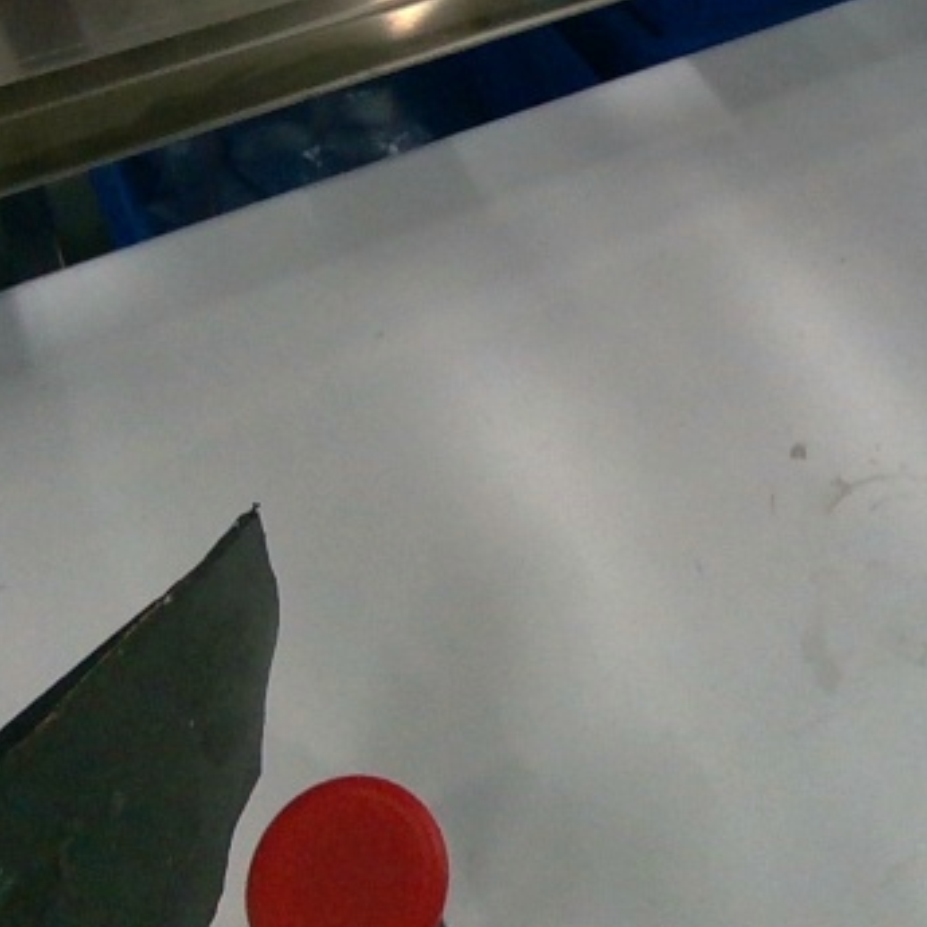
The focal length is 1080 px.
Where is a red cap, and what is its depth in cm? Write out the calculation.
Position in the image: (353, 866)
Opposite edges: (251, 871), (447, 871)
Size in the image = 447 - 251 = 196 px
True size ≈ 3.7 cm
Depth = focal length * true size / size in the image = 1080 * 3.7 / 196 = 20.4 cm
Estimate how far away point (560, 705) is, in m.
0.298
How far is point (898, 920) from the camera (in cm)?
27.4
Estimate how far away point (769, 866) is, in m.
0.279
